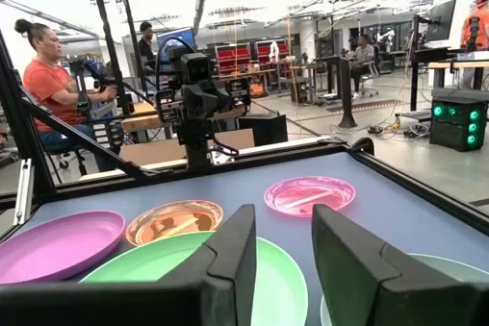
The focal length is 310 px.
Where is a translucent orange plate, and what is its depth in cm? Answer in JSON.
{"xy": [186, 216], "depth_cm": 54.6}
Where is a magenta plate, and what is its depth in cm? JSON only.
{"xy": [64, 245], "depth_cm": 51.0}
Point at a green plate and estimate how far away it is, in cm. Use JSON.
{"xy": [142, 264], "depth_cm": 39.4}
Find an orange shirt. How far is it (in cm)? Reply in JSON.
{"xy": [48, 80], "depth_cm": 216.8}
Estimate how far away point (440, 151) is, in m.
3.145
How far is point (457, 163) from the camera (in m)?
2.829
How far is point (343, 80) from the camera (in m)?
3.917
